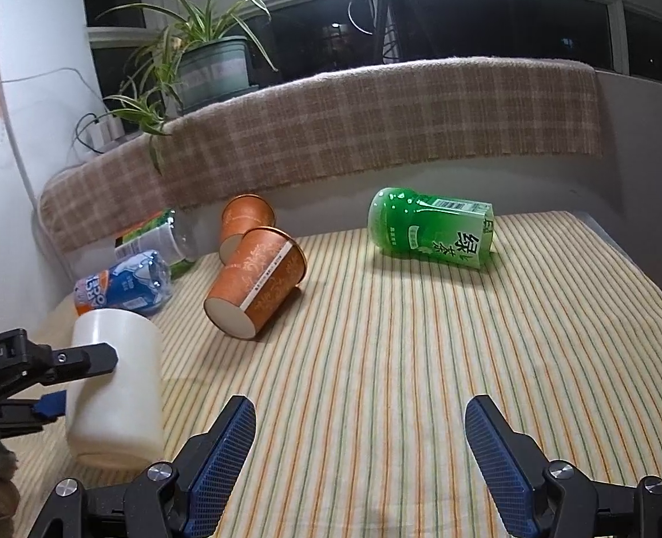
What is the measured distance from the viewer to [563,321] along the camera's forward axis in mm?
229

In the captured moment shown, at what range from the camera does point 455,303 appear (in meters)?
0.280

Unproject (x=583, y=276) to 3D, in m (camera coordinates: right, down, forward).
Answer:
(0.233, 0.001, 0.266)

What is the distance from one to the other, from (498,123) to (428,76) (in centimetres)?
10.5

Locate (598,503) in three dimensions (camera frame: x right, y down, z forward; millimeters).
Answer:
(62, 53, 50)

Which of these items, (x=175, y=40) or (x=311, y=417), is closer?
(x=311, y=417)

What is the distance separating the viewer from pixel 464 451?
0.548 feet

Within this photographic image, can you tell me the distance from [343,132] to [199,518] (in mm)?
421

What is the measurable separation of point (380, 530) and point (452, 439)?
0.221 ft

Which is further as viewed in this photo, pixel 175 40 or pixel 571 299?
pixel 175 40

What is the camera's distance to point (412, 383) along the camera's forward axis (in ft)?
0.721

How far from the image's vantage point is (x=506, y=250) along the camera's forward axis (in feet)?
1.082

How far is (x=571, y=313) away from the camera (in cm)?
23.4

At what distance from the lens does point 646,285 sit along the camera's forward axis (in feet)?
0.747

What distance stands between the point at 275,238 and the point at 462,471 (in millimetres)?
238

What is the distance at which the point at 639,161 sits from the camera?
35.9 centimetres

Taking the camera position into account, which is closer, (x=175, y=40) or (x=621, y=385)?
(x=621, y=385)

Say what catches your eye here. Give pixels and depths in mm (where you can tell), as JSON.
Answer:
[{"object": "striped tablecloth", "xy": [425, 385], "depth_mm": 215}, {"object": "green bottle", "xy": [433, 236], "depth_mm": 312}, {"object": "clear bottle", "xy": [159, 239]}, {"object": "cup", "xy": [119, 379], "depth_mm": 180}]
